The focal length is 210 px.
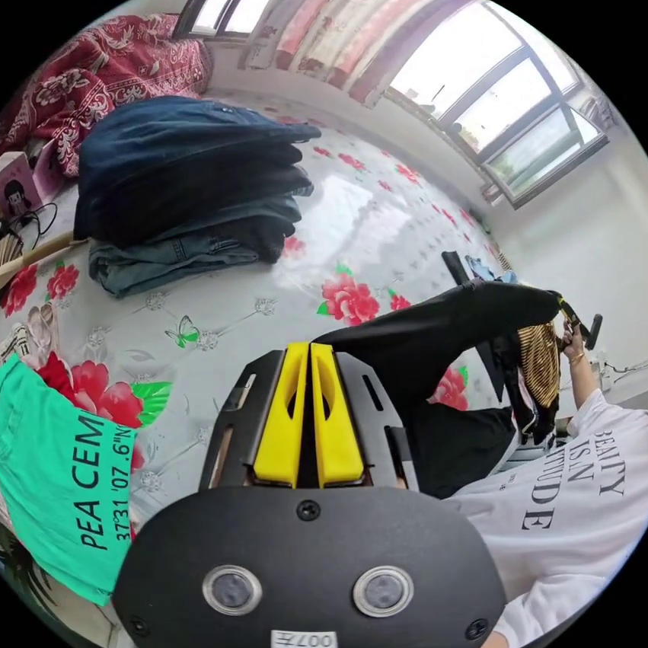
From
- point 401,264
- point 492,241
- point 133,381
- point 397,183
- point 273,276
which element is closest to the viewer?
point 133,381

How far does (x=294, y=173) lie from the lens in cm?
34.2

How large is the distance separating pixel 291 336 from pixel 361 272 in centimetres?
27.9

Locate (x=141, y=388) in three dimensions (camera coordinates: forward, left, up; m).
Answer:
(0.243, 0.280, -0.093)

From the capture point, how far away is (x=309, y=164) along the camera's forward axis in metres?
0.704

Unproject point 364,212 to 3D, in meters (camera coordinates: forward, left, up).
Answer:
(0.707, -0.146, 0.401)

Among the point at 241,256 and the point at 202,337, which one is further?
the point at 241,256

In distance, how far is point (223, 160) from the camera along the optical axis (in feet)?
0.825

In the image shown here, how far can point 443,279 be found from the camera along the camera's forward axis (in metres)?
0.780

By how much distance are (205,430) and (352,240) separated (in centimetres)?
59.0

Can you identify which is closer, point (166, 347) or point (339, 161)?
point (166, 347)

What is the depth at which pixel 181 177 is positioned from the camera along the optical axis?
0.225 metres

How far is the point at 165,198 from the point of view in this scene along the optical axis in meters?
0.229

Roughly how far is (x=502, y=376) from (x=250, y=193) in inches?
44.88

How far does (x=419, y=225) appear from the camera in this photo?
0.887 m

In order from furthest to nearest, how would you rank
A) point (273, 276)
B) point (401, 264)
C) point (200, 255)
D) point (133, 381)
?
point (401, 264) > point (273, 276) > point (200, 255) > point (133, 381)

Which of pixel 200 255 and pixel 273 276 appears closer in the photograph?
pixel 200 255

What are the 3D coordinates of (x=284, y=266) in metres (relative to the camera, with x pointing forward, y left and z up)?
(0.456, 0.086, 0.128)

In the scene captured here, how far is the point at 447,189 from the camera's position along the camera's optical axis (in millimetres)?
1613

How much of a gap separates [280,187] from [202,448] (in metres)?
0.454

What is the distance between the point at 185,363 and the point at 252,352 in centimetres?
11.5

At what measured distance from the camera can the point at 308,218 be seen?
55.7cm

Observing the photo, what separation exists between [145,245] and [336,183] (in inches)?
26.96
